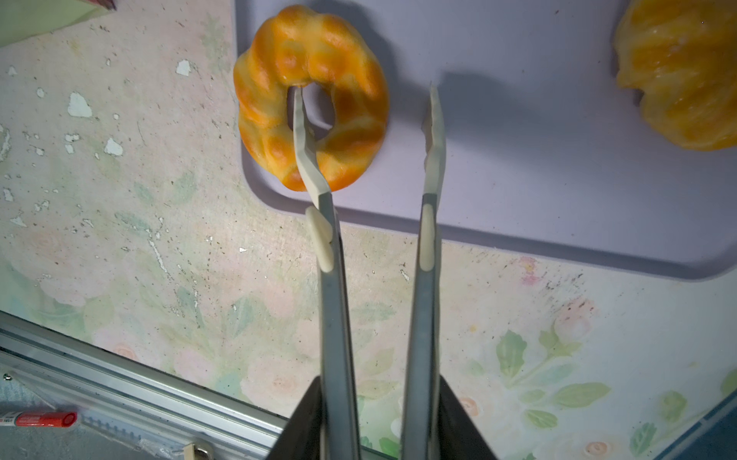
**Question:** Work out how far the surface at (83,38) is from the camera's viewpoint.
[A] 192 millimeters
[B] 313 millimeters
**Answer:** A

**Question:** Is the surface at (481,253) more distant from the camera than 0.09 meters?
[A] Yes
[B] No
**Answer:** A

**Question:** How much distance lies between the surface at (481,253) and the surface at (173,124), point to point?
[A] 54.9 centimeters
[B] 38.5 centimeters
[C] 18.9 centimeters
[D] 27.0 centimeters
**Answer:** D

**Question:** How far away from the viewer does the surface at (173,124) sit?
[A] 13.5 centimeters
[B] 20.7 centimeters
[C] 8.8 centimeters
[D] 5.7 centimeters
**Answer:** B

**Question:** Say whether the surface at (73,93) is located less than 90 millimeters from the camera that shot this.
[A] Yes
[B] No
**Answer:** B

